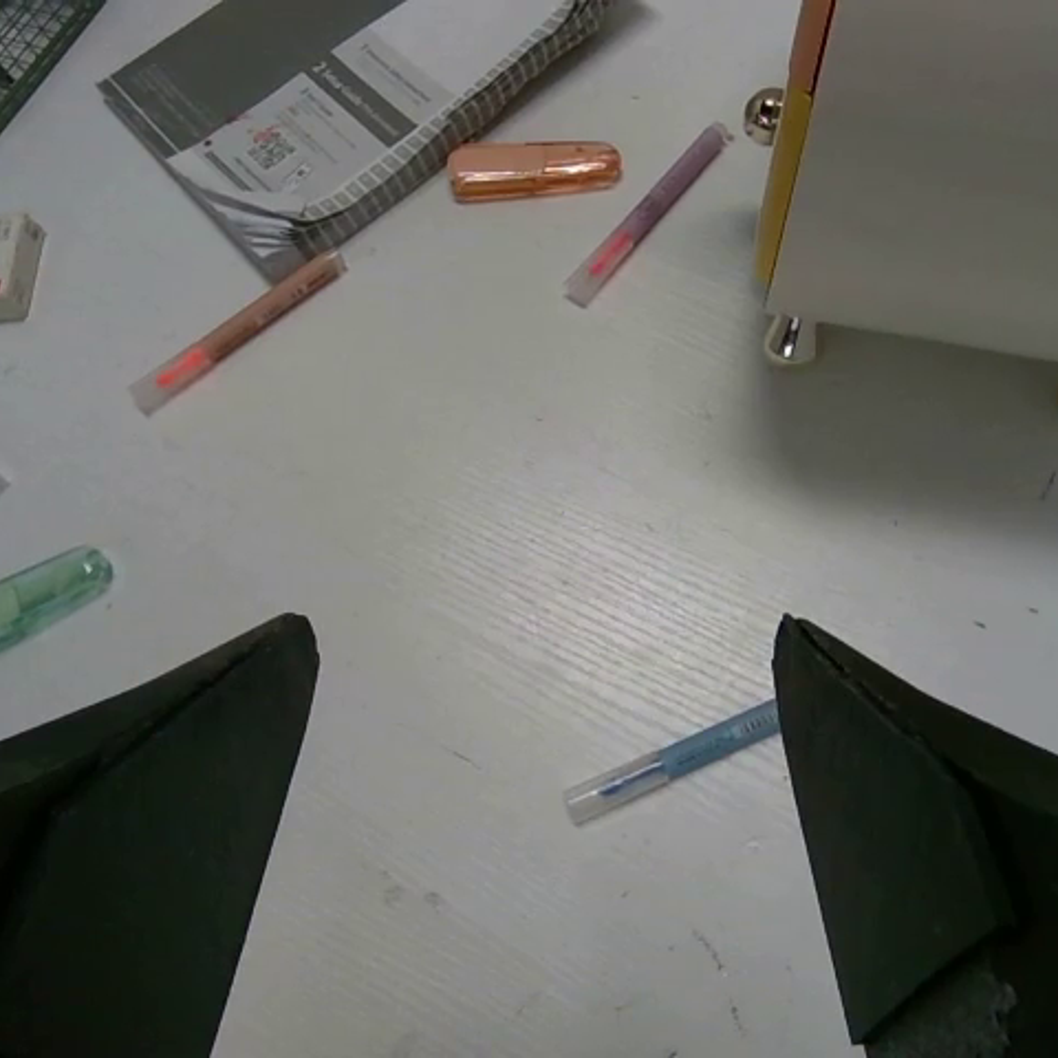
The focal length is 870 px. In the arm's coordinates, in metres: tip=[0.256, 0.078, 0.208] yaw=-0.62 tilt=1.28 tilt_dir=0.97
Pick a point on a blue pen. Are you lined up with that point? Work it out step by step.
Blue pen: pixel (655, 770)
Going straight down, the gripper lands at: (606, 780)
Error right in the picture ≈ 0.018 m
Error up in the picture ≈ 0.003 m
Picture right, in the arm's axes = (cos(yaw), sin(yaw)) = (cos(-0.62), sin(-0.62)) = (0.814, -0.581)
Picture up, in the arm's axes = (-sin(yaw), cos(yaw)) = (0.581, 0.814)
Move = error right × picture right + error up × picture up = 0.018 × (0.814, -0.581) + 0.003 × (0.581, 0.814) = (0.016, -0.008) m
Goal = tip + move = (0.256, 0.078) + (0.016, -0.008) = (0.272, 0.070) m
Distance to move = √(0.016² + (-0.008)²) = 0.018 m
Lined up (within 0.02 m)? 0.018 < 0.02, so yes
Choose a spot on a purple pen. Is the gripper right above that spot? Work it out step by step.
Purple pen: pixel (699, 155)
Going straight down, the gripper lands at: (606, 780)
Error right in the picture ≈ 0.049 m
Error up in the picture ≈ 0.298 m
Picture right, in the arm's axes = (cos(yaw), sin(yaw)) = (cos(-0.62), sin(-0.62)) = (0.814, -0.581)
Picture up, in the arm's axes = (-sin(yaw), cos(yaw)) = (0.581, 0.814)
Move = error right × picture right + error up × picture up = 0.049 × (0.814, -0.581) + 0.298 × (0.581, 0.814) = (0.213, 0.214) m
Goal = tip + move = (0.256, 0.078) + (0.213, 0.214) = (0.469, 0.292) m
Distance to move = √(0.213² + 0.214²) = 0.302 m
Lined up (within 0.02 m)? 0.302 ≥ 0.02, so no
